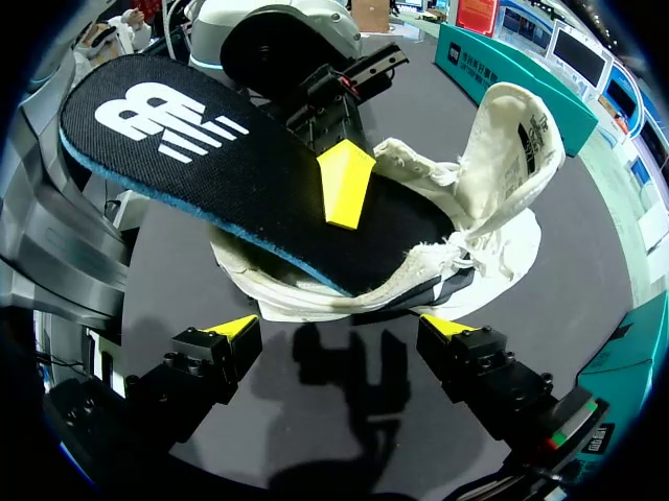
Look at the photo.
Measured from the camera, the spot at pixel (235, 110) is 7.4 centimetres away.
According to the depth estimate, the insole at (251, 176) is 7.8 centimetres from the camera.
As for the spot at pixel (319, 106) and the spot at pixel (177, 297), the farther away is the spot at pixel (177, 297).
